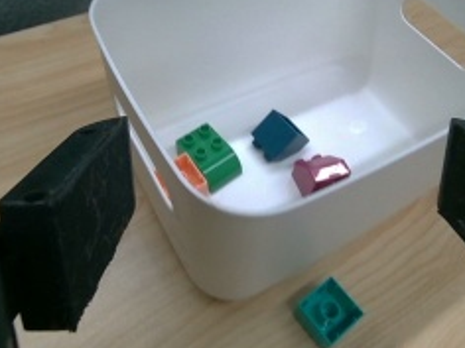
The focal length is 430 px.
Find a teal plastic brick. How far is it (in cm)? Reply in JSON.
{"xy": [326, 311], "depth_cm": 28.3}
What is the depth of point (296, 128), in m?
0.35
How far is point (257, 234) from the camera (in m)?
0.19
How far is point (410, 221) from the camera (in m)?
0.35
